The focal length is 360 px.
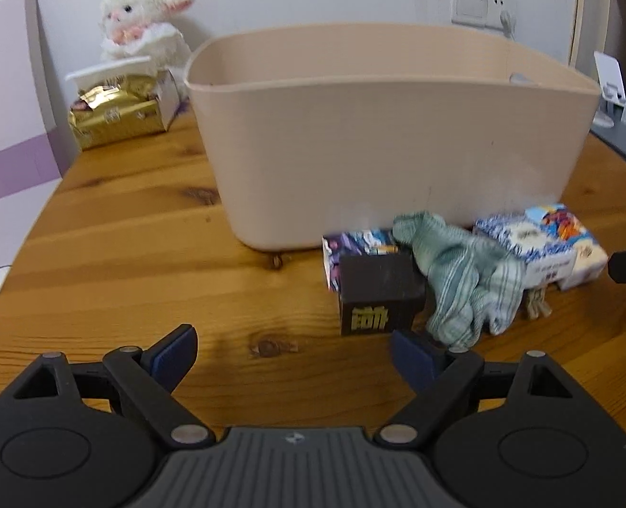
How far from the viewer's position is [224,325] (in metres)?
0.20

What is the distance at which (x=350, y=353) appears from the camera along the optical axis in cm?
18.6

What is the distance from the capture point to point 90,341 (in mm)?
192

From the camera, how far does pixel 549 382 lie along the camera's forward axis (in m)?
0.08

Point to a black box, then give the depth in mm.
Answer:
(378, 292), 175 mm

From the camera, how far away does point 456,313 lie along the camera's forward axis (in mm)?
162

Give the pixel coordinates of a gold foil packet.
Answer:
[117,112]

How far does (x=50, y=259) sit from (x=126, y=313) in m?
0.12

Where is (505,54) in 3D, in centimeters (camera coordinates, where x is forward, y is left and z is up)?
(28.7, -20.3, 20.4)

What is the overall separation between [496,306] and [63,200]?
403 millimetres

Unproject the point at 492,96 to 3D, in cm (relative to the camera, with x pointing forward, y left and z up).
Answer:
(15.8, -9.5, 8.2)

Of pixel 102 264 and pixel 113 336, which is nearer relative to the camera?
pixel 113 336

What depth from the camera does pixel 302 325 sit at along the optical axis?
0.20 metres

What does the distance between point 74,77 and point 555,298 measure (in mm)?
556

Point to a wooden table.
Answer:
(128, 244)

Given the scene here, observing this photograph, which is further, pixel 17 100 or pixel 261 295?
pixel 17 100

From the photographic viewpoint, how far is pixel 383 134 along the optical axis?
170mm

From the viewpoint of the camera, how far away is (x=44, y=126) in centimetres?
46.3

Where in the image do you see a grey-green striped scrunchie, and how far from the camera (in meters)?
(461,273), 0.163 meters

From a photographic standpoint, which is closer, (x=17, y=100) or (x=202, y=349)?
(x=202, y=349)

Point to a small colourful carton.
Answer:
(356, 244)

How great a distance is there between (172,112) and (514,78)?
1.394 ft

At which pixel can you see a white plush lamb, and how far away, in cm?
(141, 20), 39.6 cm
